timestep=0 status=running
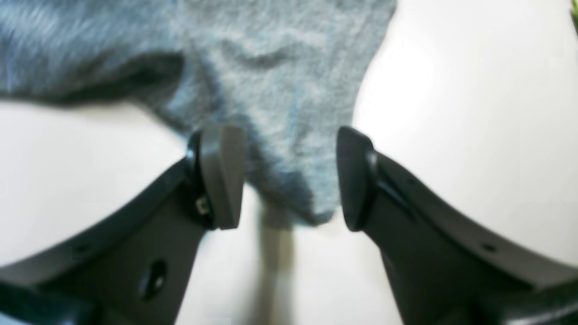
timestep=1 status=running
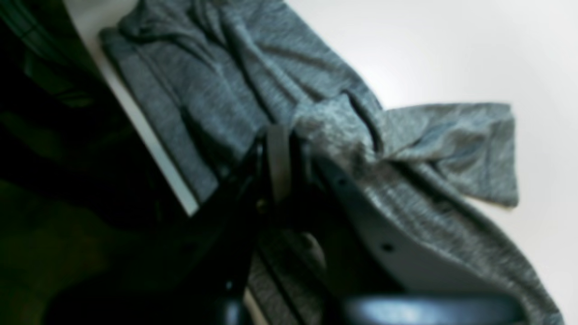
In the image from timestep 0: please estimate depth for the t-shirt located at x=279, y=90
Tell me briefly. It's 15.2 centimeters away.
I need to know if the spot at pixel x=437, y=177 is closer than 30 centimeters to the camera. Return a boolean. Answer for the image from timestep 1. True
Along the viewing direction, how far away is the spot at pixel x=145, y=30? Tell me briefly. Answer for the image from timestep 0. Maybe 12.5 centimeters.
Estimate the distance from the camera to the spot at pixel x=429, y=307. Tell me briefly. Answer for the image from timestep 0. The camera is 6.3 centimeters from the spot at pixel x=429, y=307.
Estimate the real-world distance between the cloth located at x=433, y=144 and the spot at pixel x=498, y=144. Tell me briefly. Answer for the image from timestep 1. 6.7 centimeters
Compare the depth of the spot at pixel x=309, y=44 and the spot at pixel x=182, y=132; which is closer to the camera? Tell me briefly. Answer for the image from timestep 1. Pretty sure it's the spot at pixel x=182, y=132.
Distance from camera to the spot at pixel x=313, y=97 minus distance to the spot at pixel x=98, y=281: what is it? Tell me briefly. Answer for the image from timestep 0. I'd say 10.9 centimeters.
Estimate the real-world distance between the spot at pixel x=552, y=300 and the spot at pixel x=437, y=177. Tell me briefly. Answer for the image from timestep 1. Straight line: 11.9 centimeters.
